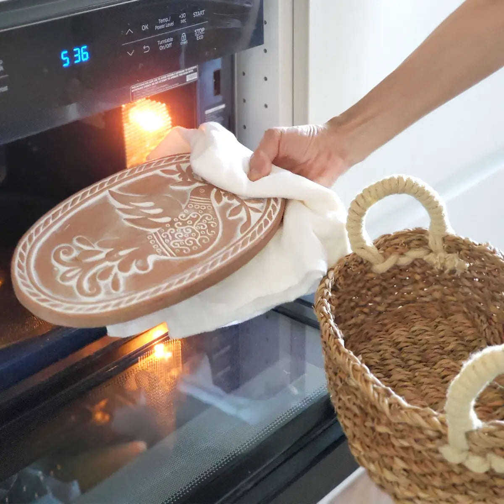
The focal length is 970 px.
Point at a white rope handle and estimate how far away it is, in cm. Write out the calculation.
Location: (410, 255)
Opposite edges: (350, 206), (466, 265)
Size in the image = sqrt((466 - 350)^2 + (265 - 206)^2) = 130 px
Physical size: about 10.8 cm
Distance from the camera = focal length * physical size / size in the image = 970 * 10.8 / 130 = 80.6 cm
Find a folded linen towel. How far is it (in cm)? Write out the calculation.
Location: (274, 261)
Opposite edges: (222, 326), (276, 166)
Size in the image = sqrt((276 - 222)^2 + (326 - 166)^2) = 169 px
Physical size: about 14.2 cm
Distance from the camera = focal length * physical size / size in the image = 970 * 14.2 / 169 = 81.5 cm
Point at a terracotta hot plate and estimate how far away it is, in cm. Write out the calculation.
Location: (137, 245)
Opposite edges: (12, 281), (282, 200)
Size in the image = sqrt((282 - 12)^2 + (281 - 200)^2) = 282 px
Physical size: about 23.2 cm
Distance from the camera = focal length * physical size / size in the image = 970 * 23.2 / 282 = 79.8 cm
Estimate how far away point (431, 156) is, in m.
1.186
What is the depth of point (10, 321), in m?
0.872
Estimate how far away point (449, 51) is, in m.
0.898
